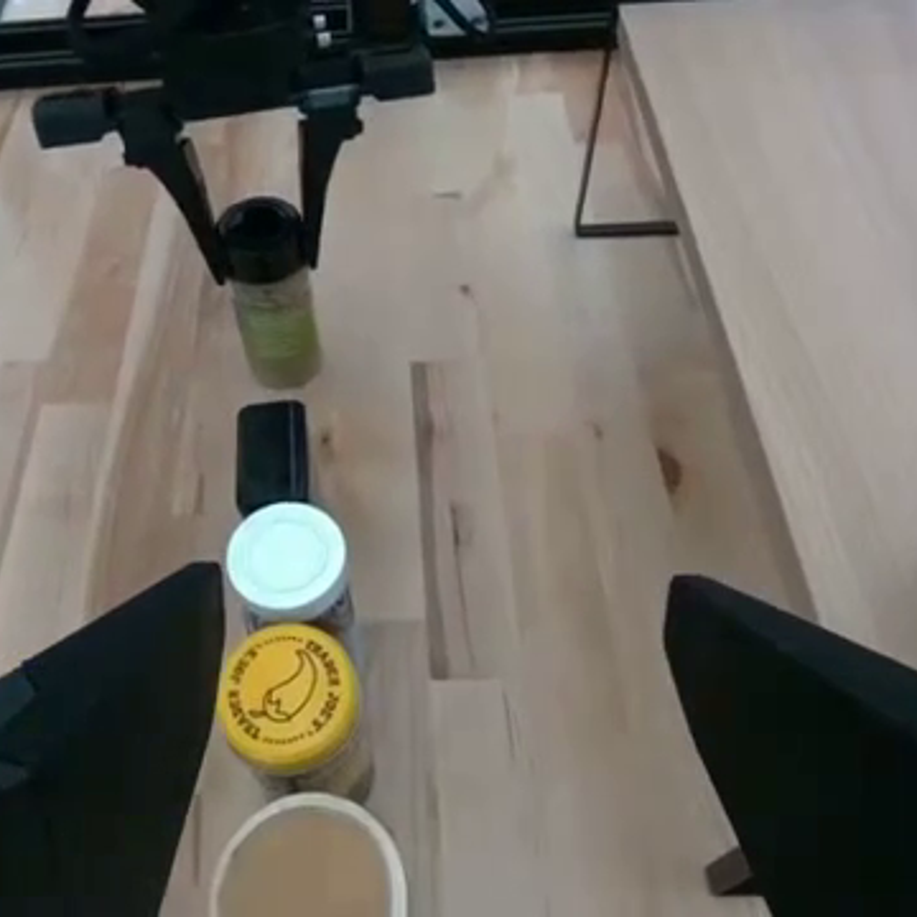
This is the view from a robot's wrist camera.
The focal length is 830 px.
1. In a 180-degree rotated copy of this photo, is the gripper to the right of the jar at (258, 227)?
No.
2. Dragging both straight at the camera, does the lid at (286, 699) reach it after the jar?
No.
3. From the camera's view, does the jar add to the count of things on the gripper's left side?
Yes.
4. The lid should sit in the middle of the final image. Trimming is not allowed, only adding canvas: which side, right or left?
Left.
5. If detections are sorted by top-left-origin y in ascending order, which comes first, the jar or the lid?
The jar.
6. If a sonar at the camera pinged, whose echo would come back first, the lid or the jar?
The lid.
